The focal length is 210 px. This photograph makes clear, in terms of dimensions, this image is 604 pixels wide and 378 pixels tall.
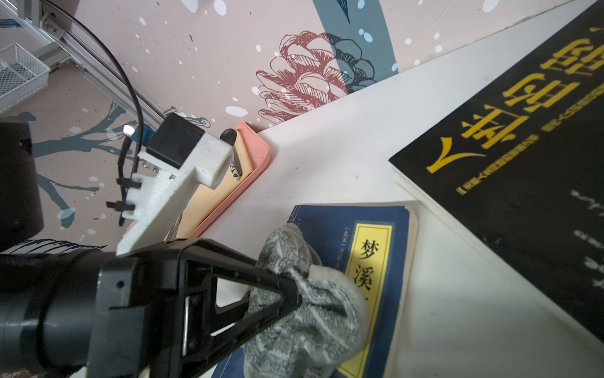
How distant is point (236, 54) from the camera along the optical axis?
0.363 m

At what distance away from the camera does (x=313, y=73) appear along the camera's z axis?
0.342m

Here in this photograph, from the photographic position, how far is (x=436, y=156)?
15.2 cm

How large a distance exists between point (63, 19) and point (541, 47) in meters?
0.744

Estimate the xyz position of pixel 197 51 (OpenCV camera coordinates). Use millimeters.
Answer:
(-185, -234, 388)

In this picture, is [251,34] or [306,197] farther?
[251,34]

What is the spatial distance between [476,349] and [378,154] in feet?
0.503

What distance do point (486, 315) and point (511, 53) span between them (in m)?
0.237

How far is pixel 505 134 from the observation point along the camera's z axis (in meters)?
0.135

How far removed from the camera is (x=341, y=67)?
1.059 feet

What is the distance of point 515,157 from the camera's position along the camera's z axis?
4.88 inches

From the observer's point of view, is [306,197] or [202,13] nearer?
[306,197]

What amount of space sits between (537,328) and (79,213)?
729mm

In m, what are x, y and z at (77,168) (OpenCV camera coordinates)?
(-0.515, -0.046, 0.492)

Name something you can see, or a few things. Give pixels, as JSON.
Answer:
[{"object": "bunched grey cloth", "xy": [310, 310]}]

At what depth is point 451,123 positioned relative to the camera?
163 millimetres

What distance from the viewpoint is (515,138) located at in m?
0.130

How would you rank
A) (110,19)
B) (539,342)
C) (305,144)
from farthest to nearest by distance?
1. (110,19)
2. (305,144)
3. (539,342)
